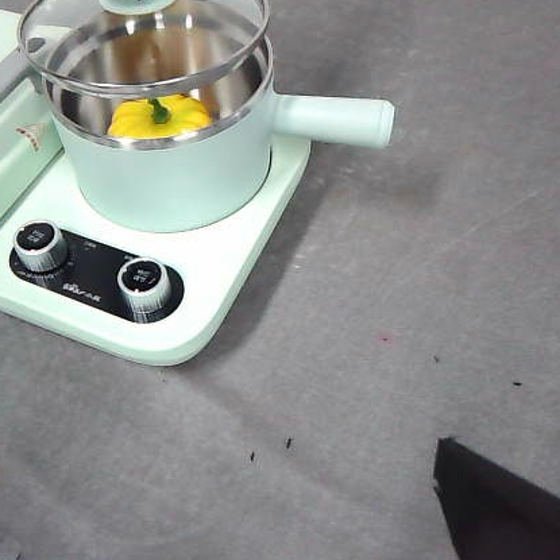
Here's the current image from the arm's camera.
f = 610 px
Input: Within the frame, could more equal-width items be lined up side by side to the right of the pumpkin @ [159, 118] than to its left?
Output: Yes
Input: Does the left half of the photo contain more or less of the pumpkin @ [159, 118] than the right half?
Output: More
